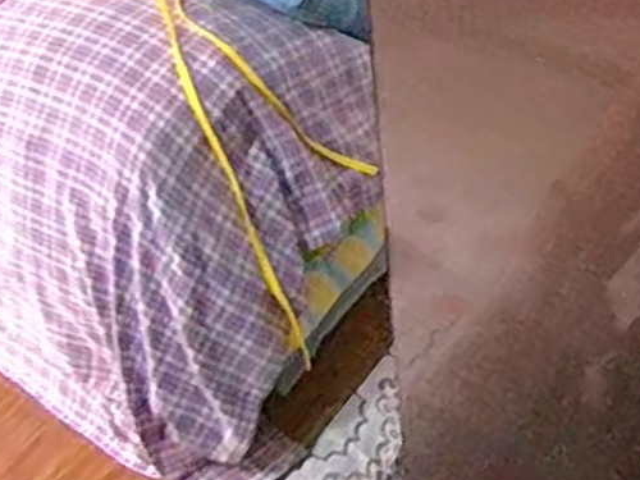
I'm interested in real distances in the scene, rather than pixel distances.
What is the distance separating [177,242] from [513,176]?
0.672 m

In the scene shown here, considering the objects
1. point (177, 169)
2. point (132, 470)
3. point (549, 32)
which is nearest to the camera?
point (177, 169)

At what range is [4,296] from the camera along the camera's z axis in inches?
49.73

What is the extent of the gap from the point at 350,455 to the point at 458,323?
245 mm

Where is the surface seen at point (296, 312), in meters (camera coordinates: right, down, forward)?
(-0.028, 0.089, 1.130)

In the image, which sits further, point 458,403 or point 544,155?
point 544,155

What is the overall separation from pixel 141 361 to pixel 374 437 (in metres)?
0.327

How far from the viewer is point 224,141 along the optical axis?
105.8 cm

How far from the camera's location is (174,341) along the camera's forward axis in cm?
109.2

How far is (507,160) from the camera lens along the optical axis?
148.8 cm

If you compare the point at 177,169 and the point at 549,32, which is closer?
the point at 177,169

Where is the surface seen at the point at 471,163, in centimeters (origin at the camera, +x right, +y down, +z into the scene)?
(25.7, -13.0, 150.9)

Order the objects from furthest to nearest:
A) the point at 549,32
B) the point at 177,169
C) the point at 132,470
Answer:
the point at 549,32 → the point at 132,470 → the point at 177,169

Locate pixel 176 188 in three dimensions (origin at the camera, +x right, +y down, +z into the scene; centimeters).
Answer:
(-16.5, -6.0, 104.0)

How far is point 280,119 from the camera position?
3.642ft

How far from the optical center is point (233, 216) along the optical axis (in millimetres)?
1061

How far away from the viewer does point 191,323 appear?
42.59 inches

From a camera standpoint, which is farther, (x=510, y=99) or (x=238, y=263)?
(x=510, y=99)

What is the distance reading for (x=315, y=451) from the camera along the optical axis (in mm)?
1203

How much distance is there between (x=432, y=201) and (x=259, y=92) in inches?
21.61

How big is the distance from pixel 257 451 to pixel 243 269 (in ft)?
0.882

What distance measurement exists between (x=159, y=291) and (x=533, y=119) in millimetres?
716

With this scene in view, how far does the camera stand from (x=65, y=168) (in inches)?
42.21
